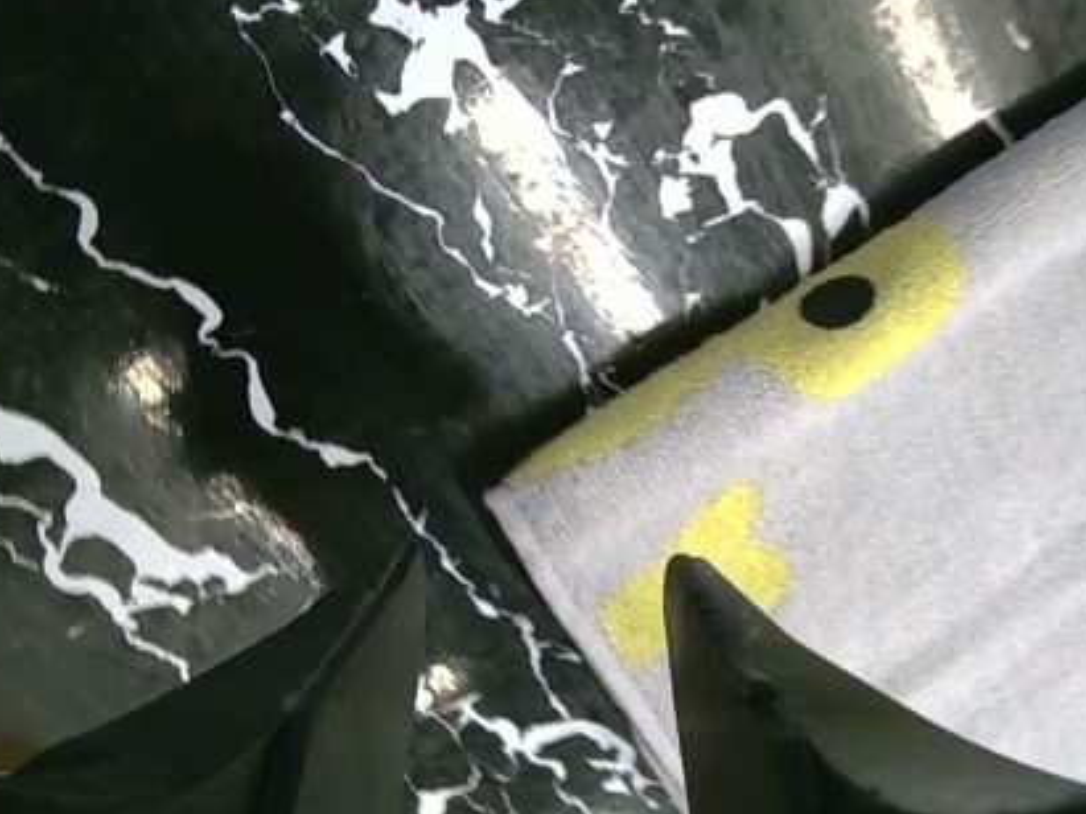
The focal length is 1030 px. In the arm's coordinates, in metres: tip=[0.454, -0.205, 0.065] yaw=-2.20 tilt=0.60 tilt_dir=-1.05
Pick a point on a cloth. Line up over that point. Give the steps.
Cloth: pixel (1055, 461)
Going straight down, the gripper lands at: (471, 463)
Gap right in the picture ~ 0.129 m
Gap up in the picture ~ -0.007 m
Picture right, in the arm's axes = (cos(yaw), sin(yaw)) = (cos(-2.20), sin(-2.20)) = (-0.589, -0.808)
Picture up, in the arm's axes = (-sin(yaw), cos(yaw)) = (0.808, -0.589)
Move = gap right * picture right + gap up * picture up = 0.129 * (-0.589, -0.808) + (-0.007) * (0.808, -0.589) = (-0.082, -0.100) m
Goal = tip + move = (0.454, -0.205) + (-0.082, -0.100) = (0.372, -0.305) m
Distance to move = sqrt((-0.082)**2 + (-0.100)**2) = 0.129 m
Lined up before the move (within 0.02 m)? 0.129 >= 0.02, so no
